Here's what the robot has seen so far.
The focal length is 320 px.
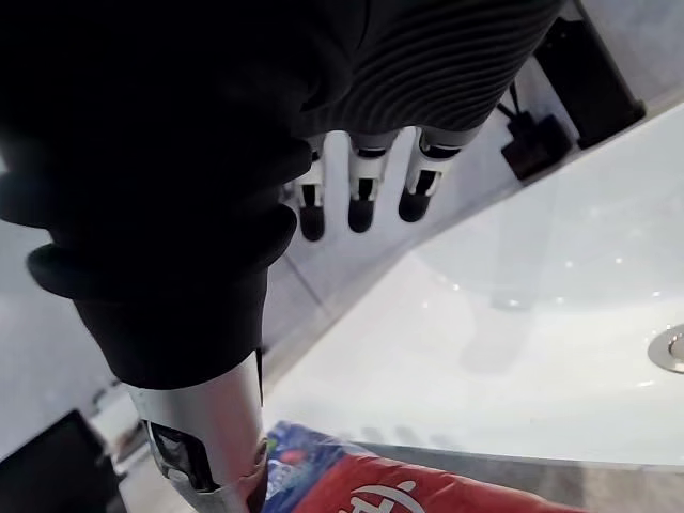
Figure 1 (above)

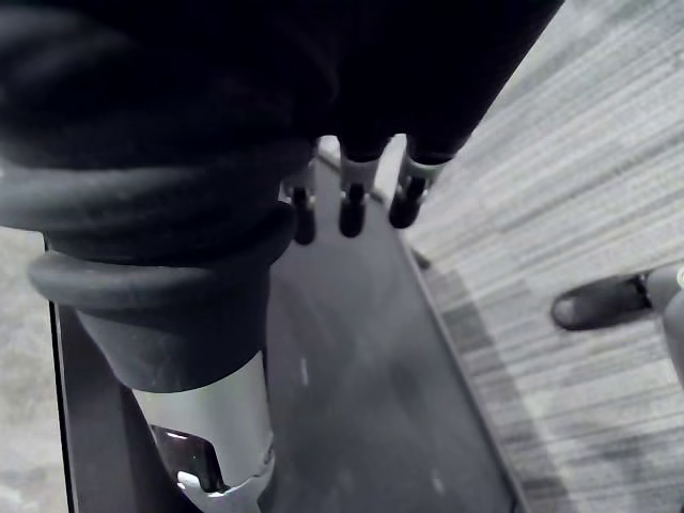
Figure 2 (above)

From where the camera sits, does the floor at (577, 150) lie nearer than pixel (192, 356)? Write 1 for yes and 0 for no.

0

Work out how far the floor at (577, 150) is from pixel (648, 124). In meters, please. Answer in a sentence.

Pixel (648, 124) lies at a distance from the floor at (577, 150) of about 0.092 metres.

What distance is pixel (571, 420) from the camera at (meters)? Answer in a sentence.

The image puts pixel (571, 420) at a depth of 0.489 metres.

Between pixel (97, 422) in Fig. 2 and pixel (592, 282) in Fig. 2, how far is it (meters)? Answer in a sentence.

Pixel (97, 422) in Fig. 2 lies at a distance from pixel (592, 282) in Fig. 2 of about 0.612 metres.

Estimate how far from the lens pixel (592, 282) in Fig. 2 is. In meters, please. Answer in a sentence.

Relative to the camera, pixel (592, 282) in Fig. 2 sits at a depth of 0.493 metres.

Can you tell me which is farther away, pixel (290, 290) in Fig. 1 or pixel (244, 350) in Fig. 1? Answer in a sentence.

Comparing how far pixel (290, 290) in Fig. 1 and pixel (244, 350) in Fig. 1 are from the camera, the farther is pixel (290, 290) in Fig. 1.

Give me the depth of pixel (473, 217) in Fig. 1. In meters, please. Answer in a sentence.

The image puts pixel (473, 217) in Fig. 1 at a depth of 0.357 metres.

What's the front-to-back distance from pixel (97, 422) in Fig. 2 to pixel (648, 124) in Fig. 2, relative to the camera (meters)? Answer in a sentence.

The depth gap between pixel (97, 422) in Fig. 2 and the farther pixel (648, 124) in Fig. 2 is 0.374 metres.

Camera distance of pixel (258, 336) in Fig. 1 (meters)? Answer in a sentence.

From the lens, pixel (258, 336) in Fig. 1 is about 0.078 metres away.

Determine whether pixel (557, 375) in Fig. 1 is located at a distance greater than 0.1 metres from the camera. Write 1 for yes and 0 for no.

1

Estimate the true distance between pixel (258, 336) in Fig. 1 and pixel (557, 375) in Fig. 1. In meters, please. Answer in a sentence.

The direct distance between pixel (258, 336) in Fig. 1 and pixel (557, 375) in Fig. 1 works out to 0.248 metres.

